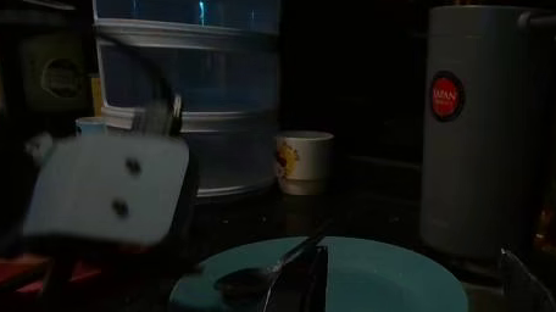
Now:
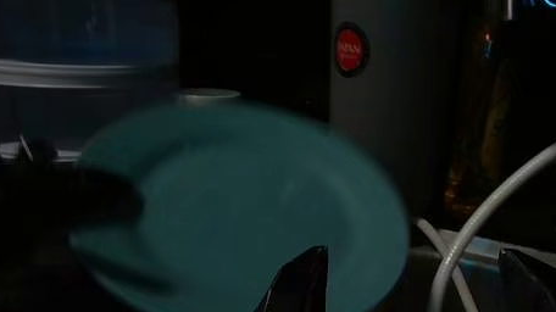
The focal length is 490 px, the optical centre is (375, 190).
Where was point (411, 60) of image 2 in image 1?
[504, 106]
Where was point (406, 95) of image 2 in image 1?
[499, 139]
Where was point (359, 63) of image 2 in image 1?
[454, 110]
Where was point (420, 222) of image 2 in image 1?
hidden
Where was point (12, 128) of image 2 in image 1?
hidden
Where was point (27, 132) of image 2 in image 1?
hidden
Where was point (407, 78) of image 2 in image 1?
[501, 123]
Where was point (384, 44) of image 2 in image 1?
[478, 91]
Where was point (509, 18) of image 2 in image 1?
out of view
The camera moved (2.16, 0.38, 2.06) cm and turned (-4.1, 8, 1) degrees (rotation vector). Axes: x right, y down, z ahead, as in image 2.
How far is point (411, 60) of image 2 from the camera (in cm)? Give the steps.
Match in image 1: (504, 106)
Lens distortion: small
Corrected for the turn = (504, 106) rotated by (4.1, -8, -1) degrees = (433, 70)
Disparity in x = 433 - 411 = 22 px
Pixels from centre = 433 - 375 = 58 px
Depth = (focal length · move right - pixels from centre · move ahead) / disparity = (490 · 2.16 - 58 · 2.06) / 22 = (1058.4 - 119.48) / 22 = 938.92 / 22 = 42.7 cm
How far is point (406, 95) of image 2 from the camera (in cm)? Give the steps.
Match in image 1: (499, 139)
Lens distortion: small
Corrected for the turn = (499, 139) rotated by (4.1, -8, -1) degrees = (428, 103)
Disparity in x = 428 - 406 = 22 px
Pixels from centre = 428 - 375 = 53 px
Depth = (focal length · move right - pixels from centre · move ahead) / disparity = (490 · 2.16 - 53 · 2.06) / 22 = (1058.4 - 109.18) / 22 = 949.22 / 22 = 43.1 cm
